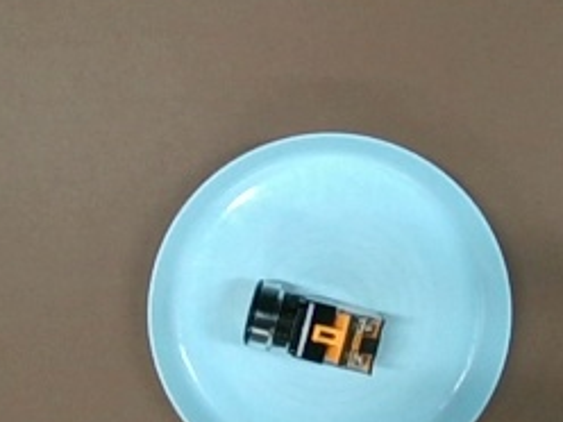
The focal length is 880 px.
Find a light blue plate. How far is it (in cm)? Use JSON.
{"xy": [348, 218], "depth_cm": 46.1}
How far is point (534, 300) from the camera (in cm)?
46.7
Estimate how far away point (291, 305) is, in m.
0.437
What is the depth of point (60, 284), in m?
0.468
